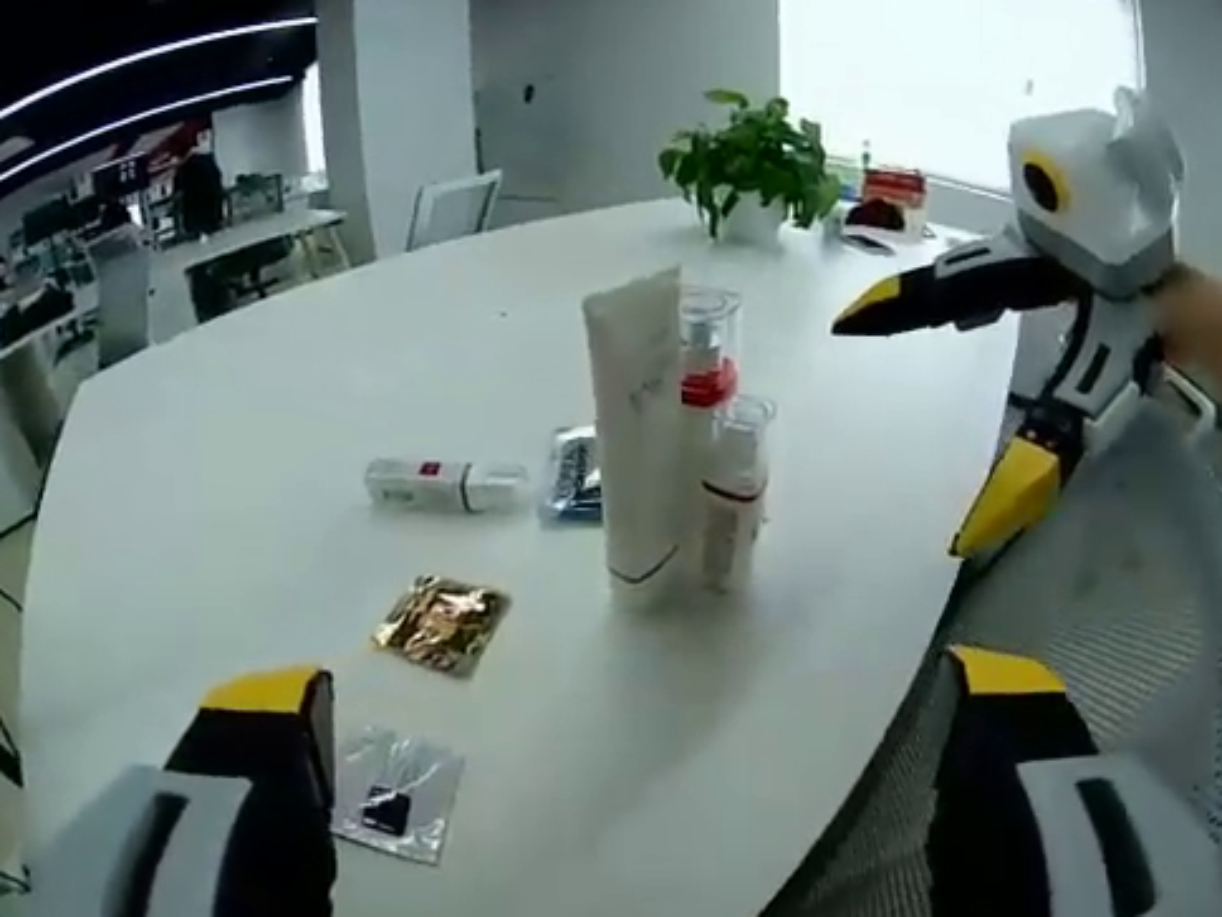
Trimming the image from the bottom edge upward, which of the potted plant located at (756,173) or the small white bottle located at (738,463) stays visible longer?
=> the potted plant
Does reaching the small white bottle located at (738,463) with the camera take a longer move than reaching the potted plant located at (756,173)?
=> no
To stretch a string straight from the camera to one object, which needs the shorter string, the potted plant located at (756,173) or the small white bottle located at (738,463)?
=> the small white bottle
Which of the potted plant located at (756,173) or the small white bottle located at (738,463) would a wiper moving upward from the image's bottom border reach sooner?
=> the small white bottle
